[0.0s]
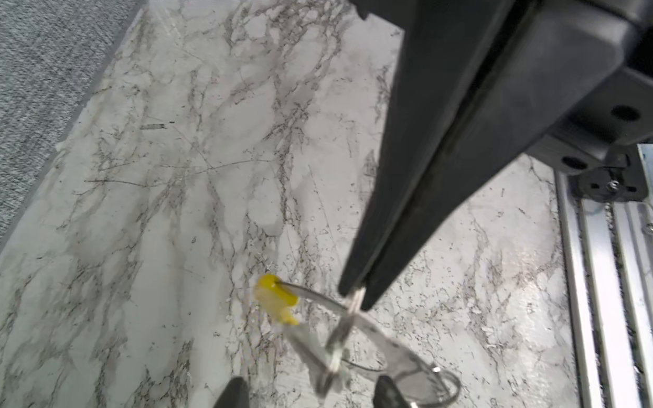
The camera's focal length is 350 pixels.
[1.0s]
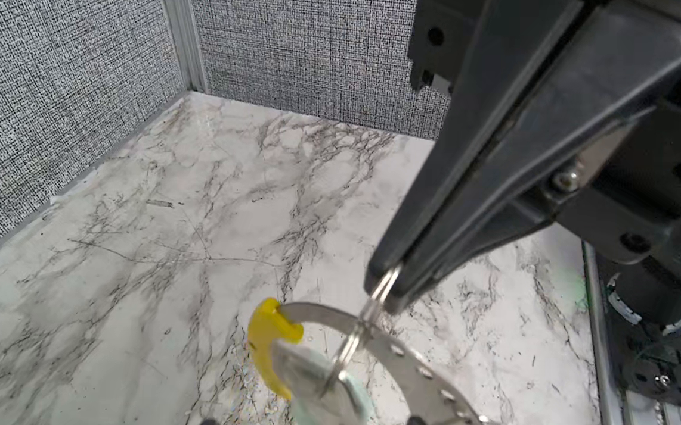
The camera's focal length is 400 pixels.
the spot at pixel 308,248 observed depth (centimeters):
51.0
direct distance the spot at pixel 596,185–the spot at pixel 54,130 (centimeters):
69.2
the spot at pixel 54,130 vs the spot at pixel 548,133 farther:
spot at pixel 54,130
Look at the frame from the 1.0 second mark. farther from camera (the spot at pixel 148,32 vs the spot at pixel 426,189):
spot at pixel 148,32
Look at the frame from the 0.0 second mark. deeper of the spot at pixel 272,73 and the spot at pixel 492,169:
spot at pixel 272,73
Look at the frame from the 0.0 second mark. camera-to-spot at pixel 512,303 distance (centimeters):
37.3
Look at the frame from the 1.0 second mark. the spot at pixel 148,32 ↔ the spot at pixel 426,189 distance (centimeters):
79.1
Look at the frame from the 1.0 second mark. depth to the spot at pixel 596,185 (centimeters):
13.0
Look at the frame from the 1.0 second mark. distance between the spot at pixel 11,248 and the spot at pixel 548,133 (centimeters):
62.6
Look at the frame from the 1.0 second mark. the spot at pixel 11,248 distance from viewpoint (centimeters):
48.9
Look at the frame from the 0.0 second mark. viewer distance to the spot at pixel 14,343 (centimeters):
41.0
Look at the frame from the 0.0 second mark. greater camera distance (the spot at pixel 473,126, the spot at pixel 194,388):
spot at pixel 194,388
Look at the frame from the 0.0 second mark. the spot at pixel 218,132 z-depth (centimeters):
51.3
